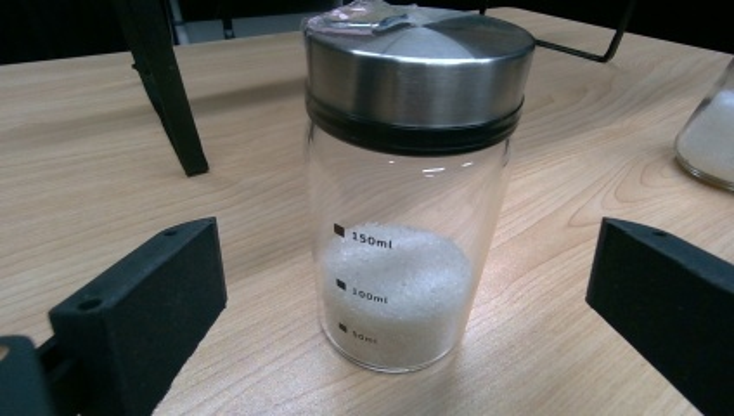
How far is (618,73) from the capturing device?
352mm

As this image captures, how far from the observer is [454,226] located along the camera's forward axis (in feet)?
0.264

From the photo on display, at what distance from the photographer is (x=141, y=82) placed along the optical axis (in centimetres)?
30.7

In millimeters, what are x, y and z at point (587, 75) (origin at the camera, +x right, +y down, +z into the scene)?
(204, -123, 344)

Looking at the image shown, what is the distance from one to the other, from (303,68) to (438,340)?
30.4cm

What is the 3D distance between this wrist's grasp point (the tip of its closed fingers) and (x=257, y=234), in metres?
0.076

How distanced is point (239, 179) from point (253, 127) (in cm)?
6.4

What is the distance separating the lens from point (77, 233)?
0.161 metres

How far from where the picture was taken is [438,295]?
0.092m

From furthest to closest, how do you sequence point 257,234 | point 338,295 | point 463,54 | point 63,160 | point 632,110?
point 632,110, point 63,160, point 257,234, point 338,295, point 463,54

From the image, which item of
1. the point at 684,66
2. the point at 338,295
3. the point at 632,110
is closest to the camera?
the point at 338,295

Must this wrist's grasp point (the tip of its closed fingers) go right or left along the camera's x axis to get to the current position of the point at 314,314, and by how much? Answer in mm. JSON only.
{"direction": "left", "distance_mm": 28}

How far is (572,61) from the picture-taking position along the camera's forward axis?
37.9cm

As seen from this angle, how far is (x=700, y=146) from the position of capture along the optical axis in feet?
0.645

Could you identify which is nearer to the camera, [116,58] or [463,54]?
[463,54]

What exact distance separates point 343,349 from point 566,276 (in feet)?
0.300

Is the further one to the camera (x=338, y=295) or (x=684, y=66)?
(x=684, y=66)

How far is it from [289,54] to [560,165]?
0.934 feet

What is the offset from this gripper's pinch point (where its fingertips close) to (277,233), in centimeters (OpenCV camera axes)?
(-4.8, 0.3, 5.1)

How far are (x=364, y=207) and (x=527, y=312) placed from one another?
0.278ft

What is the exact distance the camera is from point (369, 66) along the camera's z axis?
62 mm

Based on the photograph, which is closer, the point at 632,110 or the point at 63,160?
the point at 63,160

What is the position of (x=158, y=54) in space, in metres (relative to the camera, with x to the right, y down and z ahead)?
(-0.091, -0.067, 0.163)

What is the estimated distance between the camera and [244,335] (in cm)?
12.1

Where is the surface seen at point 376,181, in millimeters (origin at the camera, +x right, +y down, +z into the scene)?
(2, -5, 74)

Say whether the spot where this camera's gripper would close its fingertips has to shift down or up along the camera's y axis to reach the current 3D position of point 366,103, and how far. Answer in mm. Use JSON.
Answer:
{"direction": "up", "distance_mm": 26}
